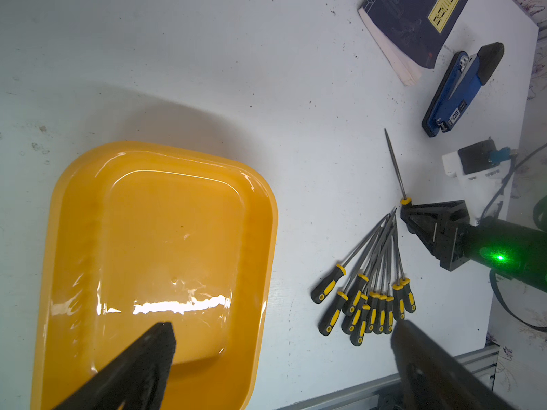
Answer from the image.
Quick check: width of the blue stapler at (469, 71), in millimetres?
Approx. 60 millimetres.
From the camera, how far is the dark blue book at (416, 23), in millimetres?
Approx. 337 millimetres.
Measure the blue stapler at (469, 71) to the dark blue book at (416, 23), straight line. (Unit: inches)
Approx. 4.7 inches.
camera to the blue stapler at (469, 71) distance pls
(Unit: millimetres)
Approx. 370 millimetres.
